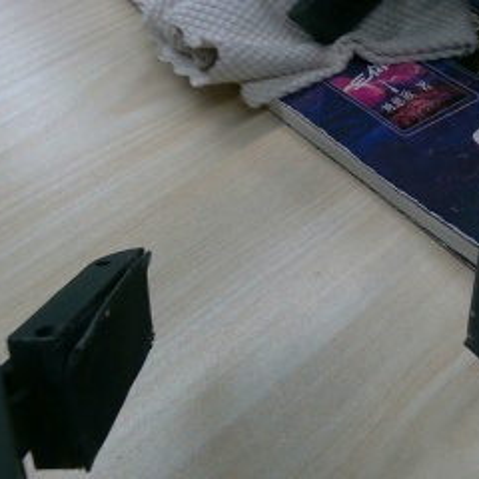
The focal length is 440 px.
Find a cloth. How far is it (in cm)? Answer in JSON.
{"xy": [228, 40], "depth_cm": 16.7}
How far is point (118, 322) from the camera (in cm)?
8.0
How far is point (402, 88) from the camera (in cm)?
17.9
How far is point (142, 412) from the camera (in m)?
0.126
